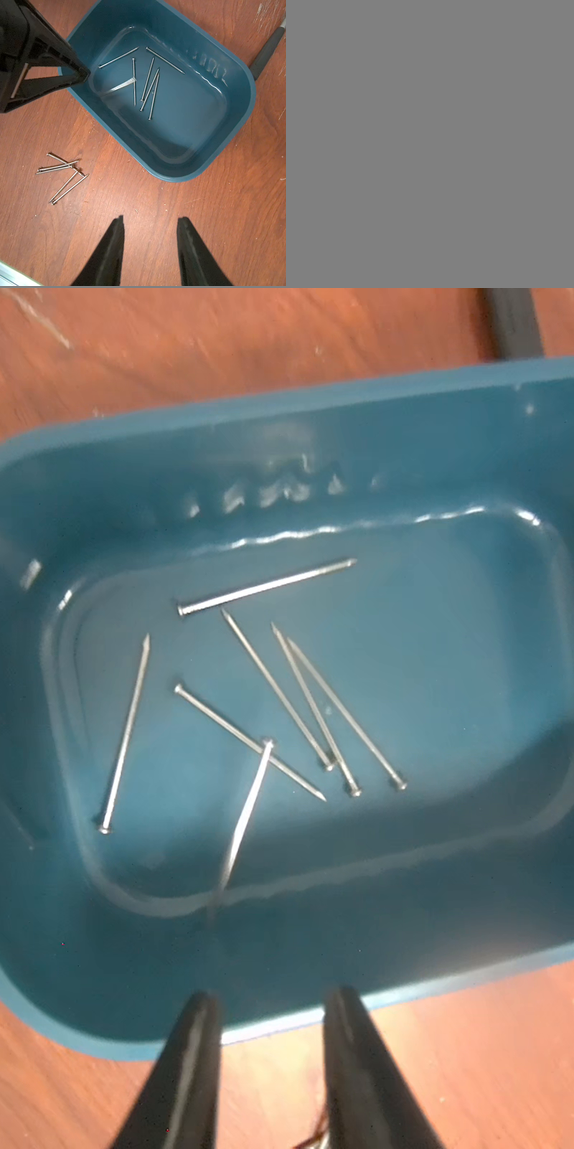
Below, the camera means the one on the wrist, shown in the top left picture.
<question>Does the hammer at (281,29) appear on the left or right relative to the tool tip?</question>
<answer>right</answer>
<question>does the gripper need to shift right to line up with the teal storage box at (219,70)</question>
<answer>Yes.</answer>
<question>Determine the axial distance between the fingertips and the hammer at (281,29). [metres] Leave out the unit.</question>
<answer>0.22</answer>
